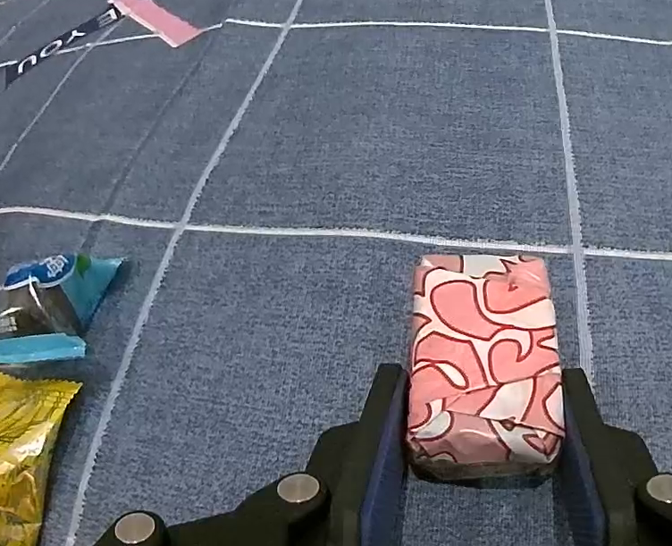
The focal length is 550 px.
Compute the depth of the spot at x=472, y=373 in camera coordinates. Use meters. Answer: Roughly 0.107 m from the viewpoint.
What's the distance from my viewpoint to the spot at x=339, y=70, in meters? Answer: 0.219 m or so.
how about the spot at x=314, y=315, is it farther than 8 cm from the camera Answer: yes
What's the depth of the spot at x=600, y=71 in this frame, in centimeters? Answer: The camera is 19.4 cm from the spot at x=600, y=71.
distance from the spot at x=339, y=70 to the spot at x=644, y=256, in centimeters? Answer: Looks like 14.3 cm.
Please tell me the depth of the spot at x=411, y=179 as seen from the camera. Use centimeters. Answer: 17.4 cm or so.
